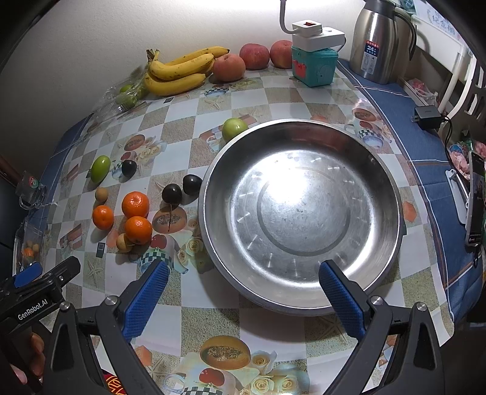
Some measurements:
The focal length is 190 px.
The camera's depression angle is 62°.
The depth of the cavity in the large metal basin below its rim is 0.031 m.
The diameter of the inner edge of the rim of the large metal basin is 0.225 m.
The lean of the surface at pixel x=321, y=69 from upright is 2°.
